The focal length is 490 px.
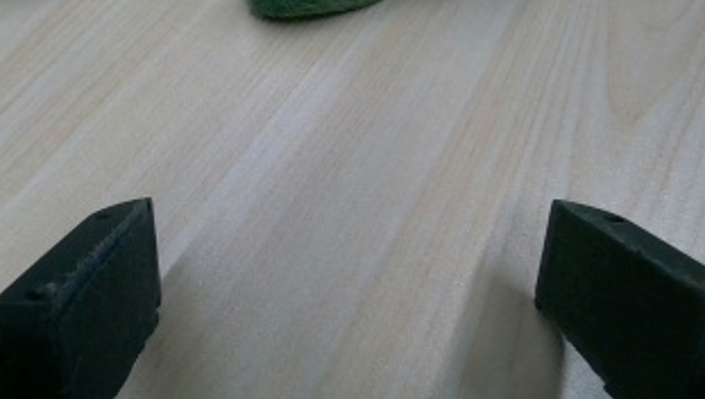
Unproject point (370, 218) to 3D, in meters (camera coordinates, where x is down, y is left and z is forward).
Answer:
(0.004, -0.004, 0.114)

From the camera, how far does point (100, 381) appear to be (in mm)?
65

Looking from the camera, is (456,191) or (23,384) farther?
(456,191)

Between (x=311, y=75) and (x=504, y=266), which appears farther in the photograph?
(x=311, y=75)

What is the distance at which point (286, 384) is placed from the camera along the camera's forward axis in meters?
0.095

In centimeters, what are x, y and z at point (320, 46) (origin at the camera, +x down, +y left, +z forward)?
(-4.3, 0.9, 13.7)

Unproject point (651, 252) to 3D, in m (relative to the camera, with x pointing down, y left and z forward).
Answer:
(0.007, -0.041, 0.071)

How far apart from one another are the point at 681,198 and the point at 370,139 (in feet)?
0.244

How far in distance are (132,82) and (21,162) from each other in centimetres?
3.4

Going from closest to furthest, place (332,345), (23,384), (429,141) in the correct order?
(23,384)
(332,345)
(429,141)

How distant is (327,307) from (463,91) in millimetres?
69

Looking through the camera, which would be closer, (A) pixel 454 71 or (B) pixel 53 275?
(B) pixel 53 275

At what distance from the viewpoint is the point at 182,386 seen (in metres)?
0.093

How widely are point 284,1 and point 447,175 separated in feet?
0.216

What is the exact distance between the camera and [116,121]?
12.0 cm

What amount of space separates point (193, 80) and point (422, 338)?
0.284 ft

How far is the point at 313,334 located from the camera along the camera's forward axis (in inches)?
3.94

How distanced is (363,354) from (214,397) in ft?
0.100

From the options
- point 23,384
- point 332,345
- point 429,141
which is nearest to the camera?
point 23,384

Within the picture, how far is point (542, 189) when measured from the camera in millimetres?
121

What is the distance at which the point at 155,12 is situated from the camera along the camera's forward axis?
13.8cm

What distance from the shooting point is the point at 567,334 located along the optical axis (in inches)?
3.71

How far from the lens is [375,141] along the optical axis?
0.406ft
